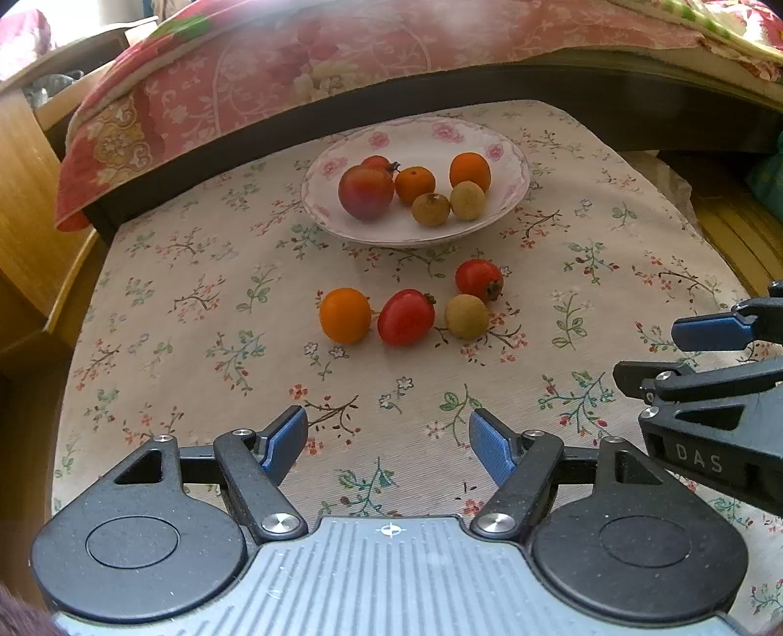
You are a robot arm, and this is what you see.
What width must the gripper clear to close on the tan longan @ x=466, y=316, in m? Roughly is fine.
roughly 0.03 meters
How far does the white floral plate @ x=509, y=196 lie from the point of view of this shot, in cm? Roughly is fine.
roughly 25 centimeters
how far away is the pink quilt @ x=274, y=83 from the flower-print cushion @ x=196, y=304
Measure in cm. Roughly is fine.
roughly 25 centimeters
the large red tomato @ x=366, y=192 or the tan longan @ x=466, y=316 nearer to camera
the tan longan
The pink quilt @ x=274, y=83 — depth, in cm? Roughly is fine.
roughly 32 centimeters
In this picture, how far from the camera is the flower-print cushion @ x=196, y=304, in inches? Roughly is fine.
roughly 10 inches
